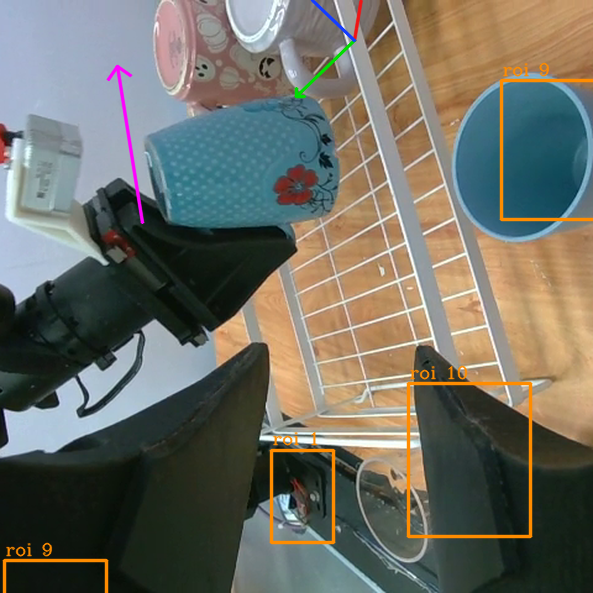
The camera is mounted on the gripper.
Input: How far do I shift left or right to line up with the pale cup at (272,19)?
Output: left 55 millimeters
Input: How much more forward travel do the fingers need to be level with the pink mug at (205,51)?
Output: 311 millimeters
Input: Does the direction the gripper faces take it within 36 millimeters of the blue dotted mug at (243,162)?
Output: nope
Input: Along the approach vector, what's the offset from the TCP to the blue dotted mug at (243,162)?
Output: 156 millimeters
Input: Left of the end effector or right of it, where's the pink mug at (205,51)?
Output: left
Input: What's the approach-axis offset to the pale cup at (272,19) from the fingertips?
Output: 276 millimeters
